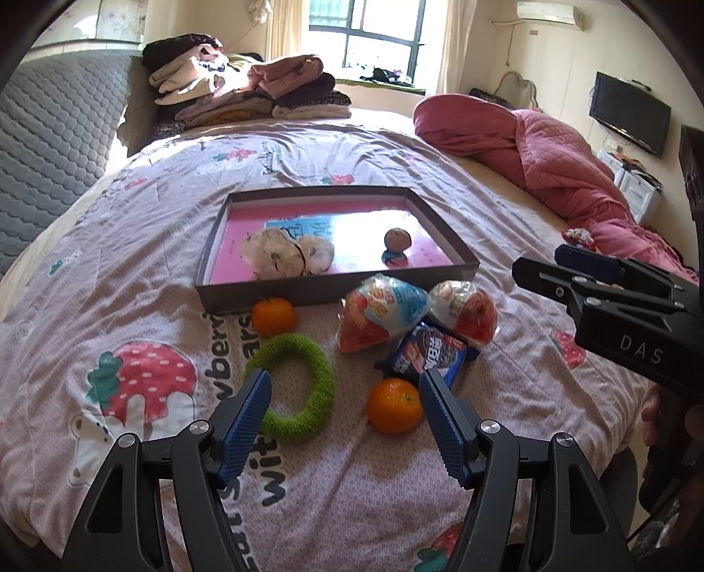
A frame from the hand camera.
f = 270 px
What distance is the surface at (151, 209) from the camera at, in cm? About 37.9 cm from the camera.
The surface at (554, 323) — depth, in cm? Approximately 27.2 cm.
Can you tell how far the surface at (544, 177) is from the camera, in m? I'd say 0.545 m.
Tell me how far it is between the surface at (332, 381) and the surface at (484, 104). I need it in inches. About 40.9 in.
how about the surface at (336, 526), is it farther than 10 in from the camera nope
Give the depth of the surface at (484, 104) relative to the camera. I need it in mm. Around 689 mm.
